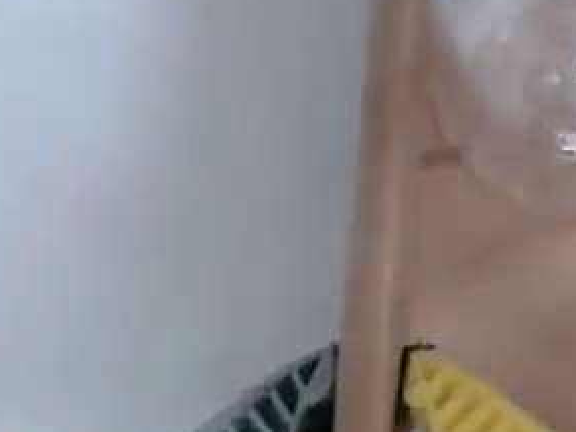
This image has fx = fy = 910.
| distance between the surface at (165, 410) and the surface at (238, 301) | 0.02 meters |
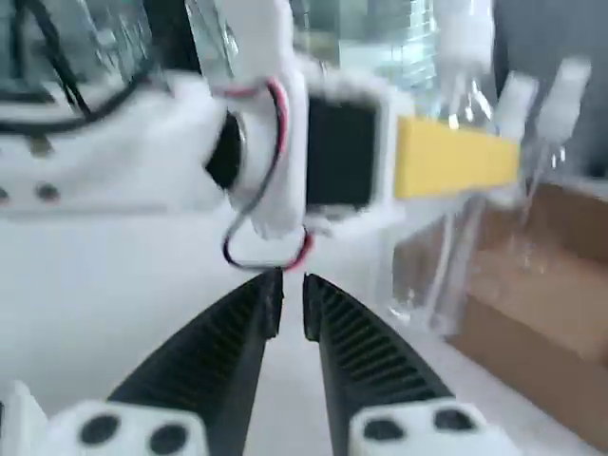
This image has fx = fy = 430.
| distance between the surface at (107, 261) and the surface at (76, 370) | 0.15 meters |
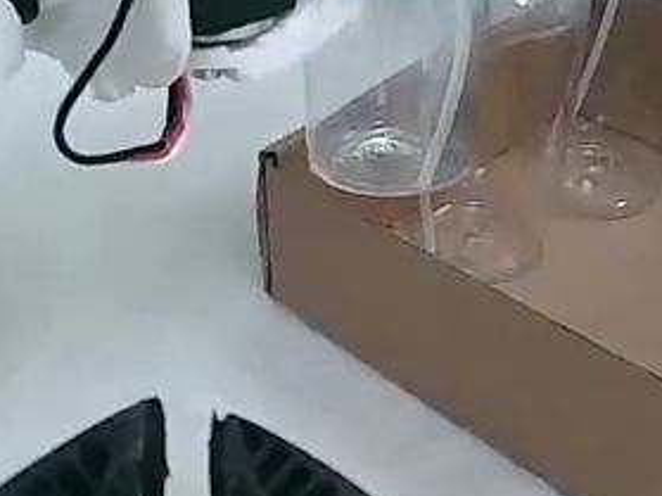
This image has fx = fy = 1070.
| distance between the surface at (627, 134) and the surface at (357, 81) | 0.16 meters |
